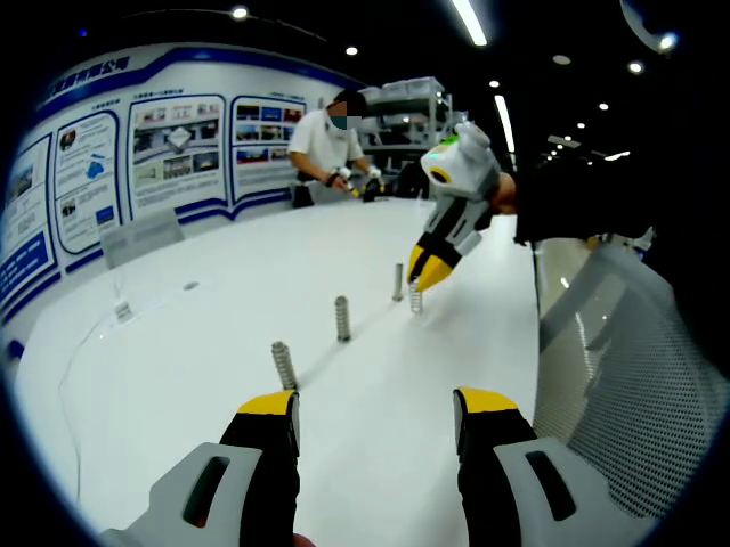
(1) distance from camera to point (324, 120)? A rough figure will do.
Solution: roughly 49 in
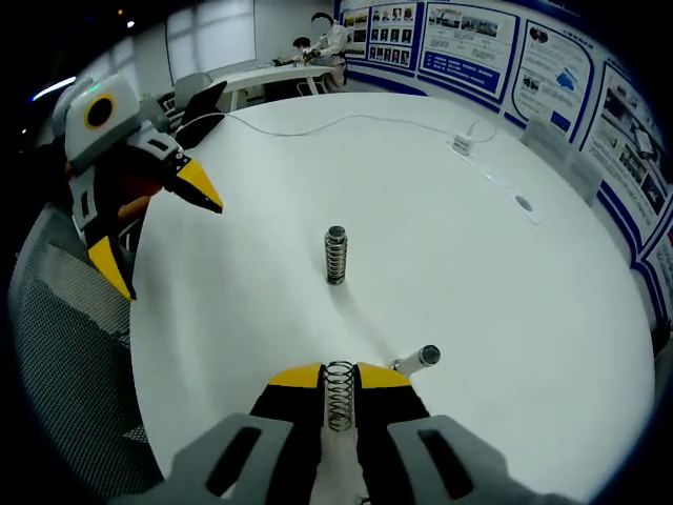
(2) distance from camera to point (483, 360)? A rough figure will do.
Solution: roughly 6 in
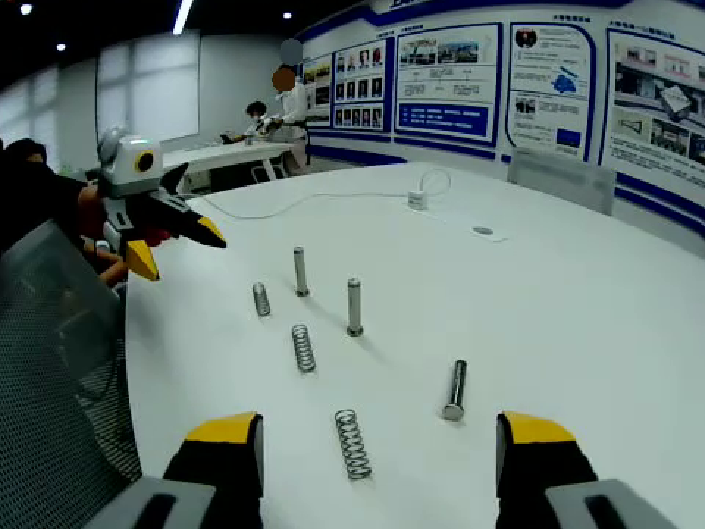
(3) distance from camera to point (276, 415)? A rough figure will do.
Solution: roughly 8 in
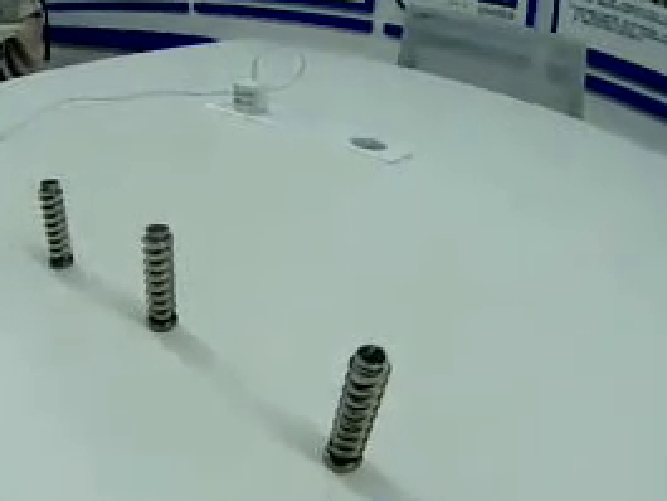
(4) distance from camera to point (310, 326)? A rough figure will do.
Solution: roughly 11 in
